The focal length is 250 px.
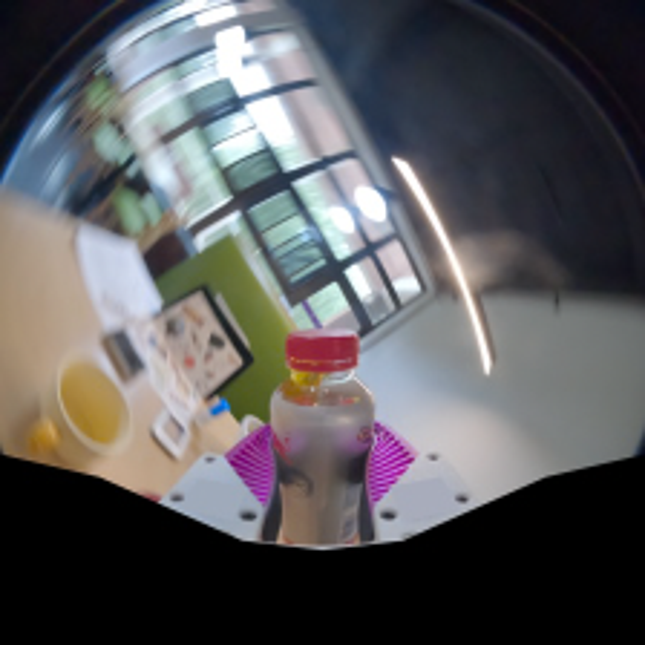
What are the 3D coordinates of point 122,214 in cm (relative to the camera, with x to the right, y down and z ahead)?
(-131.6, -69.5, 110.5)

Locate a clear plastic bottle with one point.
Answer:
(321, 447)

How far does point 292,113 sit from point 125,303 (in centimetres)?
323.6

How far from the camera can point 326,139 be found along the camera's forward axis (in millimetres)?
2569

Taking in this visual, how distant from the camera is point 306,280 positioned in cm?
294.7

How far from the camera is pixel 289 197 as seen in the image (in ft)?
8.777

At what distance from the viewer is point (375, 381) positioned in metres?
2.299

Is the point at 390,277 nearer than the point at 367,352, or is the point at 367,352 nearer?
the point at 367,352

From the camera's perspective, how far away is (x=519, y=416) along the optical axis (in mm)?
994

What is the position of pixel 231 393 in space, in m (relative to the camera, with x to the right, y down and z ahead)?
(-0.434, 0.338, 1.095)

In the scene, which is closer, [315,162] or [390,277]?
[315,162]

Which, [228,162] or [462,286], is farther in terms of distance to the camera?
[228,162]

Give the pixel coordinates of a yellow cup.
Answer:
(90, 404)

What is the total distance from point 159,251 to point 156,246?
0.249 ft

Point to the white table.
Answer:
(59, 289)

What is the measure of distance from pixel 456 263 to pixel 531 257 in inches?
53.72

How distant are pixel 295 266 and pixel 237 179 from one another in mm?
1264

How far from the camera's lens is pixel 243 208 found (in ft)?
8.421

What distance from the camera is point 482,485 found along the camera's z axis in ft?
2.641

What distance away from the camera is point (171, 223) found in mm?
1507

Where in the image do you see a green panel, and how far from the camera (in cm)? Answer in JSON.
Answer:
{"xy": [237, 289], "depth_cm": 106.5}
